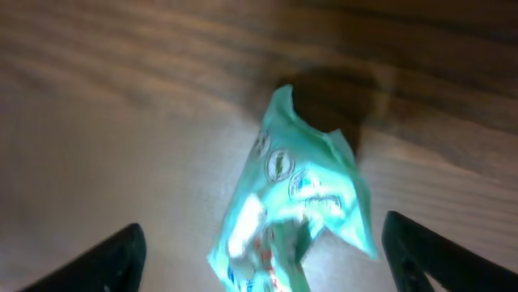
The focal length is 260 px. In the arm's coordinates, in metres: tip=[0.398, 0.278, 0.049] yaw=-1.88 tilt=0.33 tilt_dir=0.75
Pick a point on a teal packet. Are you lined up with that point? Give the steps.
Teal packet: at (299, 195)
Spot straight below the gripper: (265, 222)
Offset right in the image ~ 0.013 m
Offset up in the image ~ 0.015 m
Image right, in the arm's axes = (cos(yaw), sin(yaw)) = (cos(-1.88), sin(-1.88)) = (-0.304, -0.953)
Image up, in the arm's axes = (-sin(yaw), cos(yaw)) = (0.953, -0.304)
Move = offset right * image right + offset up * image up = 0.013 * (-0.304, -0.953) + 0.015 * (0.953, -0.304) = (0.010, -0.017) m
New position = tip + move = (0.398, 0.278) + (0.010, -0.017) = (0.408, 0.261) m
Distance to move = sqrt(0.010**2 + (-0.017)**2) = 0.01972 m
Lined up (within 0.02 m)? 0.01972 < 0.02, so yes
